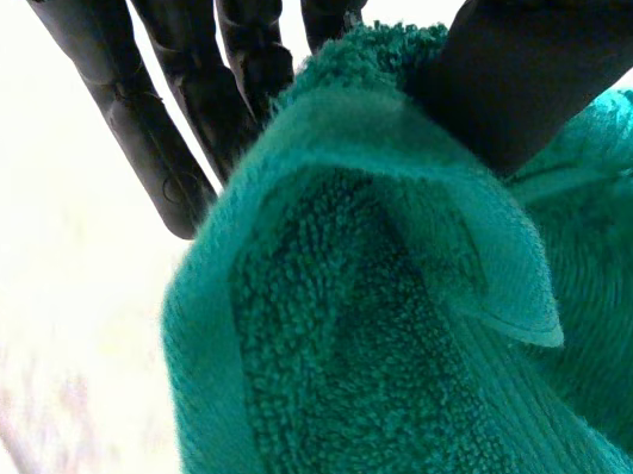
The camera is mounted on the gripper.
Report the depth value at point <12, 423>.
1. 6 in
2. 13 in
3. 25 in
4. 3 in
3

How far away does point <146, 422> sit from the point where this was shot?
1. 26 in
2. 75 in
3. 44 in
1

How far is point <147, 207> from point <22, 176>?
1. 7 in
2. 14 in
3. 27 in
1

Calculate the distance from point <72, 260> to point <146, 422>.
1. 18 in
2. 10 in
2

What's the range from the camera to point <72, 260>?
1. 43 in
2. 26 in
3. 70 in
4. 113 in
2

What depth would a depth sensor at the camera report for point <113, 304>?
1. 55 in
2. 26 in
2

